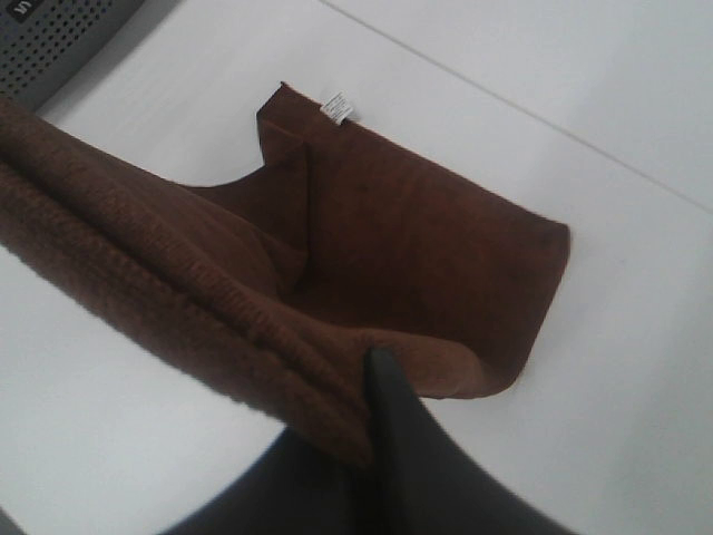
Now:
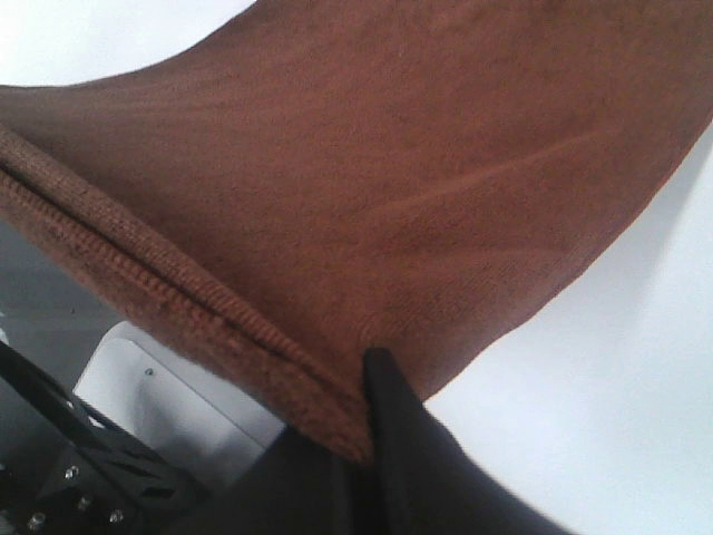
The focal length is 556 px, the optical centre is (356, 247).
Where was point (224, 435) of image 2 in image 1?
out of view
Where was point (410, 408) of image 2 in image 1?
on the gripper
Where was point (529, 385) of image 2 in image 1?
out of view
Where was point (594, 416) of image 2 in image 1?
out of view
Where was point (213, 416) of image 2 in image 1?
out of view
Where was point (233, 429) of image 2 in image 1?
out of view
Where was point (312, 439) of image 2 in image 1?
on the gripper
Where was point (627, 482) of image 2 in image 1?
out of view
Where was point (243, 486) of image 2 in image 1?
on the gripper
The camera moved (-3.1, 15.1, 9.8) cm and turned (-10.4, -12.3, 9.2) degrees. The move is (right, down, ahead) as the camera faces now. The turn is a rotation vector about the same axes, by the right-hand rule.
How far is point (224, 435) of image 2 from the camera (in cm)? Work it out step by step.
Match in image 1: out of view, so can't triangulate
Depth ≈ 60.2 cm
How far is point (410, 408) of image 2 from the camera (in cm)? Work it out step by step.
Match in image 1: it moves with the camera, so can't triangulate
Depth ≈ 9.1 cm
